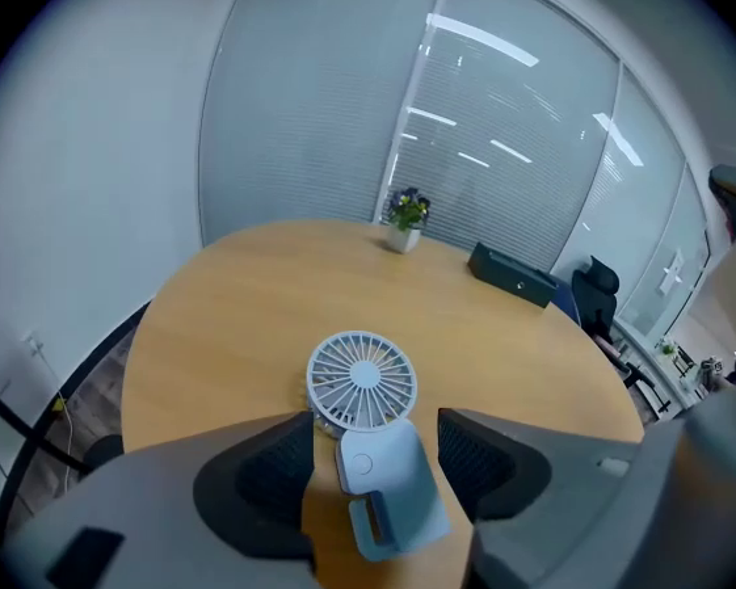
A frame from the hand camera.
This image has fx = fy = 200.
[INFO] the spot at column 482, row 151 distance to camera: 77 centimetres
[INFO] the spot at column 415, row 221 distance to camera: 44 centimetres
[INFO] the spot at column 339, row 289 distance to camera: 29 centimetres
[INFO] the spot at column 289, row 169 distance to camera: 92 centimetres
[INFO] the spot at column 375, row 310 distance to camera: 26 centimetres
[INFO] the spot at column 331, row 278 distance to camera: 32 centimetres
